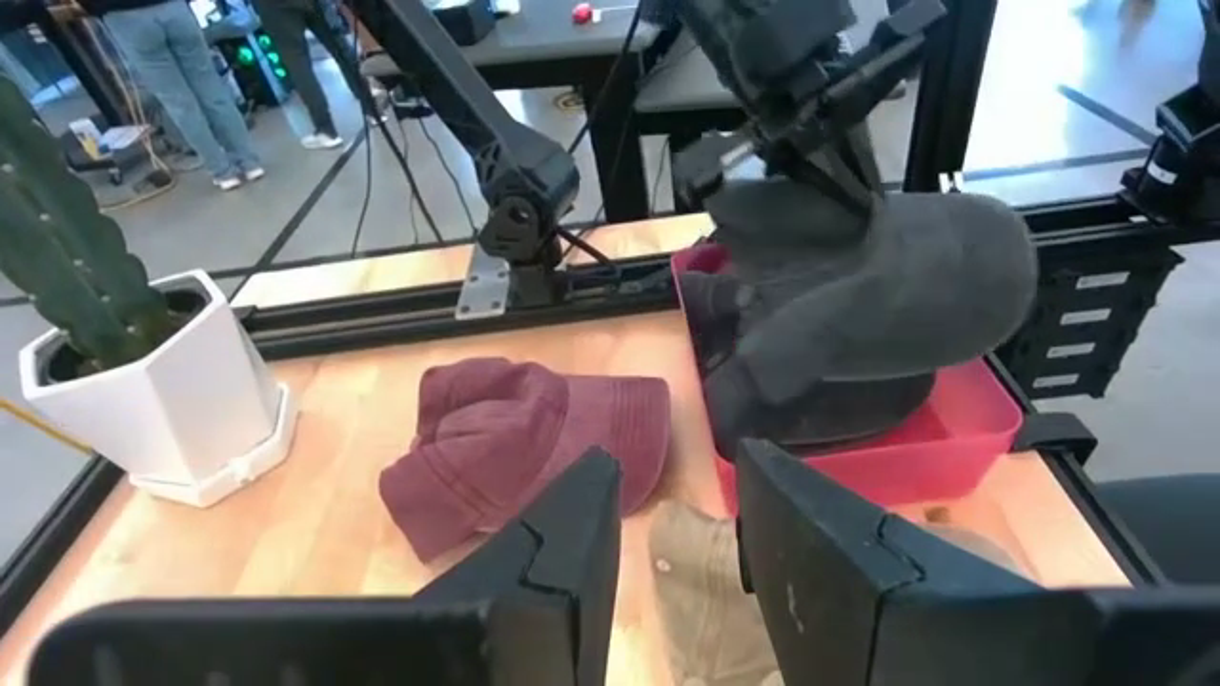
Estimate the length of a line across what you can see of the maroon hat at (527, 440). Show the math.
Real size ≈ 20.2 cm
Edges: (380, 476), (667, 408)
Apparent size = √((667 - 380)² + (476 - 408)²) = 295 px
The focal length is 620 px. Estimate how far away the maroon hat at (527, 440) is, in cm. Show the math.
Distance from the camera = focal length × real size / apparent size = 620 × 20.2 / 295 = 42.5 cm
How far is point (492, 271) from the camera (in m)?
0.66
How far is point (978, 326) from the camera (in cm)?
34.7
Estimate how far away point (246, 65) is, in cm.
411.4
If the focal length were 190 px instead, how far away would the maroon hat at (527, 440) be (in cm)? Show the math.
Distance from the camera = focal length × real size / apparent size = 190 × 20.2 / 295 = 13.0 cm
